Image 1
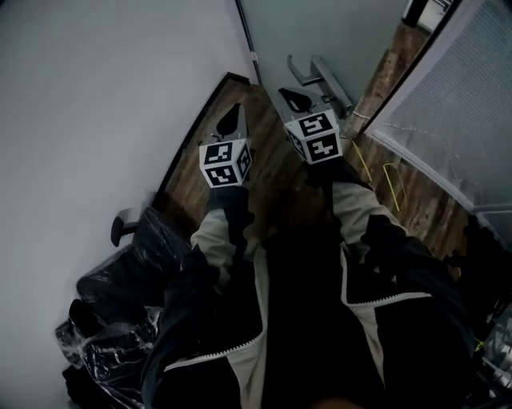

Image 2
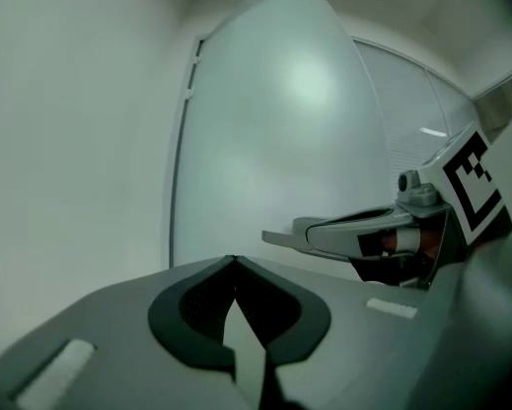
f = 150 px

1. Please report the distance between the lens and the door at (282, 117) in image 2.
734 mm
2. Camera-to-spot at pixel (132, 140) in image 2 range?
515 mm
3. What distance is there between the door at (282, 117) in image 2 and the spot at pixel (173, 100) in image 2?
677 mm
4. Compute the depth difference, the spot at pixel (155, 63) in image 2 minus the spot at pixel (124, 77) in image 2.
129 mm
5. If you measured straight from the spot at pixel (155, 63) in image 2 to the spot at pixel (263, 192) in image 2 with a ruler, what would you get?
999 mm
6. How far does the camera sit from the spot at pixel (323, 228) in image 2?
147 mm
